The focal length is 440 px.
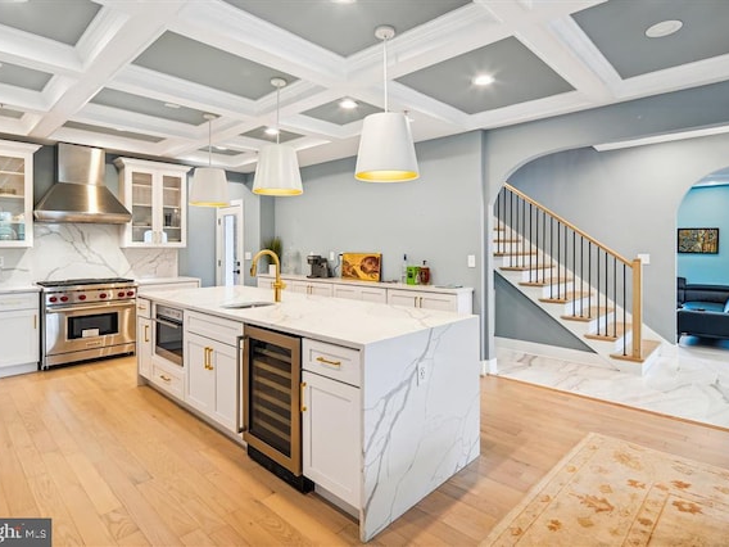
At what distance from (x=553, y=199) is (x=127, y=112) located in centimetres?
560

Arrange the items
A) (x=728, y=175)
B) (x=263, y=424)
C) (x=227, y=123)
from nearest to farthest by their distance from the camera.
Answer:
(x=263, y=424)
(x=227, y=123)
(x=728, y=175)

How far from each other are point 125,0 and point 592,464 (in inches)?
146

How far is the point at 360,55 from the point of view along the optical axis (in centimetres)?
313

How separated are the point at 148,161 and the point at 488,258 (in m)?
4.71

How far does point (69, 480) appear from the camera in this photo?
256 centimetres

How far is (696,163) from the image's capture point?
524 cm

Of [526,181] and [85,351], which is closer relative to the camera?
[85,351]

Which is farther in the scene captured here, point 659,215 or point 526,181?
point 526,181

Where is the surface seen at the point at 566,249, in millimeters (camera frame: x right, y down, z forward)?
(2875, -338, 6171)

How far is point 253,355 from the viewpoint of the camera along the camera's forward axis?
272cm

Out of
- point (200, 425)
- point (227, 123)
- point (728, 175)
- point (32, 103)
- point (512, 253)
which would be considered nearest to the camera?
point (200, 425)

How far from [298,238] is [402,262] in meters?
2.17

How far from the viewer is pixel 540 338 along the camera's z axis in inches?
214

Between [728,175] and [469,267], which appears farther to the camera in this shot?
[728,175]

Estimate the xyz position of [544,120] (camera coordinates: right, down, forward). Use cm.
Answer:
(175, -149, 421)

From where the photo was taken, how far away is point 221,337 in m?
2.96

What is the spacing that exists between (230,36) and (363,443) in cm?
240

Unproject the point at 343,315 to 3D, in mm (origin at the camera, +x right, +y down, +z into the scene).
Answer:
(-135, 269, 2834)

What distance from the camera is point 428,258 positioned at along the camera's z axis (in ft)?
16.9

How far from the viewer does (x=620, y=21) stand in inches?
104

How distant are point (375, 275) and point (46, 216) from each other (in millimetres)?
3848

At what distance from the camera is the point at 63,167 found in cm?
528
